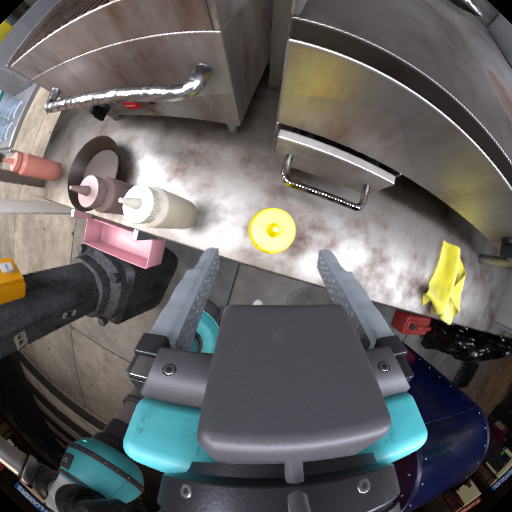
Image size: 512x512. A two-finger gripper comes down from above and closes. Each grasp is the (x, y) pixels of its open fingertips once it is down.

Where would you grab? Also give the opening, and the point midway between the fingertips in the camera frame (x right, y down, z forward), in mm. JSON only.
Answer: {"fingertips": [[123, 218], [146, 183]], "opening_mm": 52, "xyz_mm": [-146, -65, 214]}

